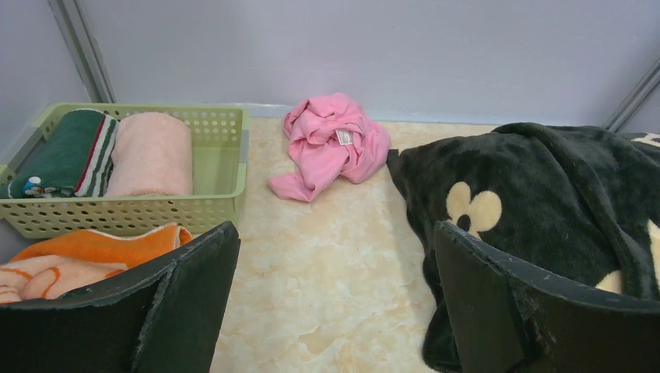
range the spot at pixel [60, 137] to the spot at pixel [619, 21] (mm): 1048
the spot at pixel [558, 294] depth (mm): 72
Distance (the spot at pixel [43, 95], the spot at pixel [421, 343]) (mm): 642
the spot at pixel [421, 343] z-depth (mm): 401
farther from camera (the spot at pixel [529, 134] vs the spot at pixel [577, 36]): spot at pixel [577, 36]
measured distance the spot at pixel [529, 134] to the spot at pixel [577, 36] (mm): 468
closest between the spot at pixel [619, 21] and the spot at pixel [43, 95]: spot at pixel [43, 95]
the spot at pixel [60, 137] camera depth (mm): 454
